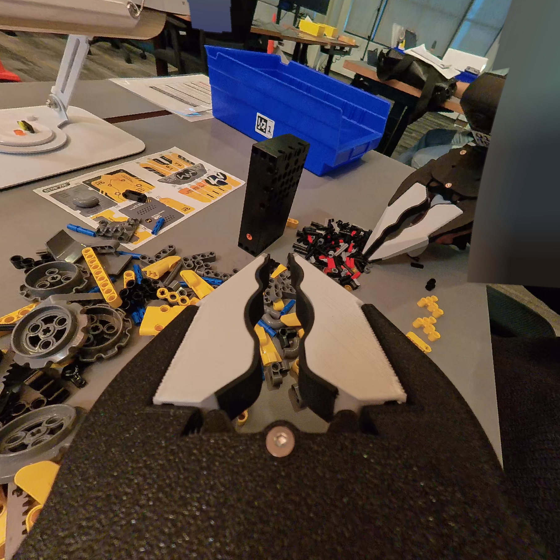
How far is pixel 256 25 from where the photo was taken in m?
2.274

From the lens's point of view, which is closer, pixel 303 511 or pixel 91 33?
pixel 303 511

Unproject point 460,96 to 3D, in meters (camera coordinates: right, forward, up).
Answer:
(0.924, 1.282, 0.939)

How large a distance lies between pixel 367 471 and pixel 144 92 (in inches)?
26.53

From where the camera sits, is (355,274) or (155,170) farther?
(155,170)

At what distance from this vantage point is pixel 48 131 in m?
0.308

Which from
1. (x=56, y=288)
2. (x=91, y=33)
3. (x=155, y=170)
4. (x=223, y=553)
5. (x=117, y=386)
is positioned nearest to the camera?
(x=223, y=553)

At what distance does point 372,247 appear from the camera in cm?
29.5

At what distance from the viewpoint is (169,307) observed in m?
0.184

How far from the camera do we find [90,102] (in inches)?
16.32

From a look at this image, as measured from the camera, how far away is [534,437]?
185 millimetres

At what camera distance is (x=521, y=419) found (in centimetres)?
20.1

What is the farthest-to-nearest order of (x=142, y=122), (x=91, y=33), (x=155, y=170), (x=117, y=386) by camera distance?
(x=142, y=122), (x=155, y=170), (x=91, y=33), (x=117, y=386)

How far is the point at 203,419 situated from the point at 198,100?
2.160 ft

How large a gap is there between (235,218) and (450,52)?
8.891ft

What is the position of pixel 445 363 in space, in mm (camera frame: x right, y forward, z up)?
(151, 227, -77)

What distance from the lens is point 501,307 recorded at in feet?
1.318

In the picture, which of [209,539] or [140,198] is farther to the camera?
[140,198]

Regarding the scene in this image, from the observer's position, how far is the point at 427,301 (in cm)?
26.8

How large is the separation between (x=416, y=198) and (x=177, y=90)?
565 mm

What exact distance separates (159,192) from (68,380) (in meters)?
0.222

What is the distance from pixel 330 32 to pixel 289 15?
1913 millimetres

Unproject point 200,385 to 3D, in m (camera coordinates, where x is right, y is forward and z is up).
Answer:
(-0.021, 0.067, -0.028)
